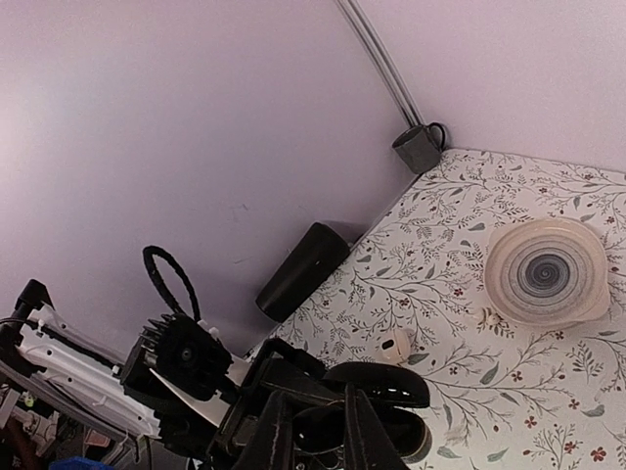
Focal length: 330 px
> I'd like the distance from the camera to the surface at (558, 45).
14.0 in
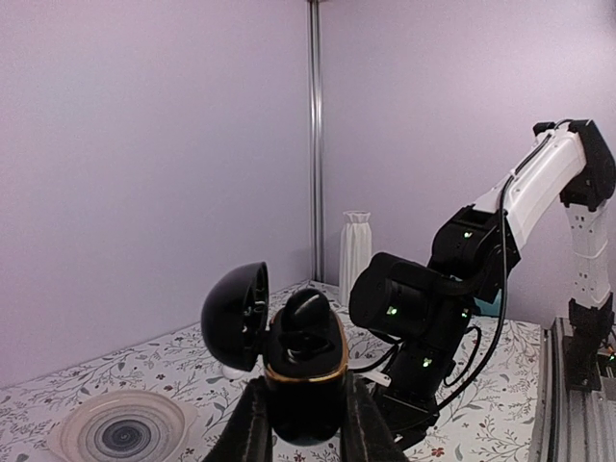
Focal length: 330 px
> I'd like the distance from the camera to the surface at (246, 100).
31.1 in
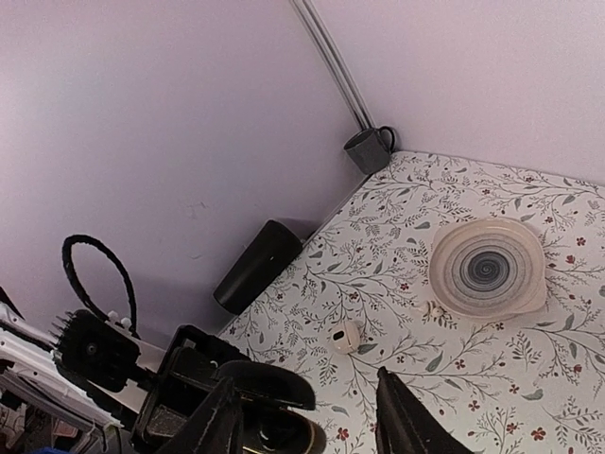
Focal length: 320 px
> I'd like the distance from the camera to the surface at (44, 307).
18.9 in
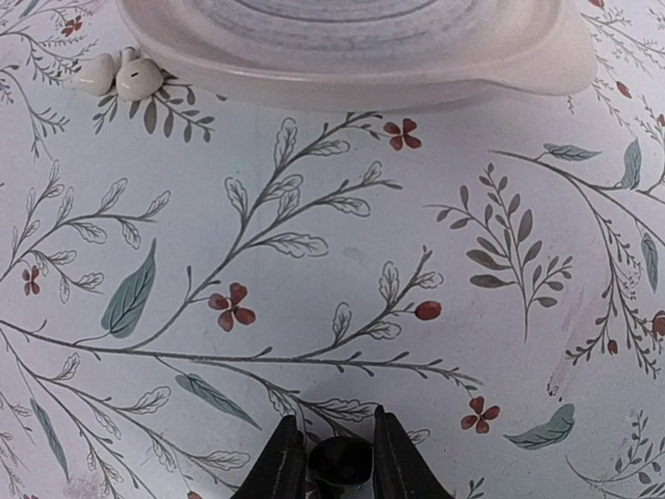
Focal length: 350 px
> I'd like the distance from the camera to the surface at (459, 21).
4.2 in
